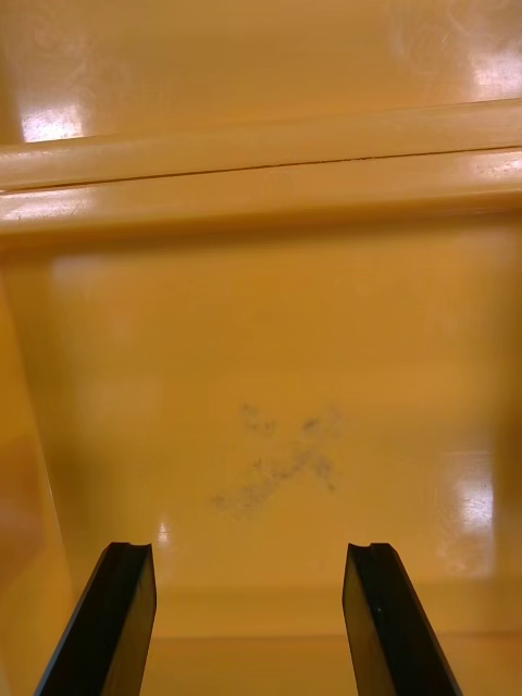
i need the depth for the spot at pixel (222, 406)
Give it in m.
Around 0.243 m.
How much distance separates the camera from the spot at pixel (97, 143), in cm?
Around 15.2 cm.
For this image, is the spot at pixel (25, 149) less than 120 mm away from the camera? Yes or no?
No.
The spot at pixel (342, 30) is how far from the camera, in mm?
Around 194 mm.
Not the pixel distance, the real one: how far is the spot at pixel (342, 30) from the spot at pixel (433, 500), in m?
Around 0.252 m.
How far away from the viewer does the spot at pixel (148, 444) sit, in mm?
Around 251 mm.
